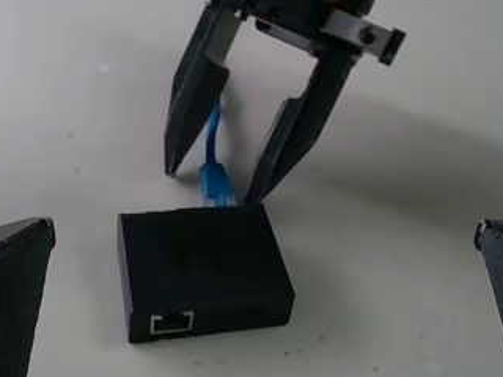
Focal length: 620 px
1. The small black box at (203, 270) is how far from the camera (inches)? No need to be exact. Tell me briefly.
Relative to the camera, the small black box at (203, 270) sits at a depth of 8in.
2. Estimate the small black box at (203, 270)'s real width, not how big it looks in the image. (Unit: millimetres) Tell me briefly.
The breadth of the small black box at (203, 270) is about 55mm.
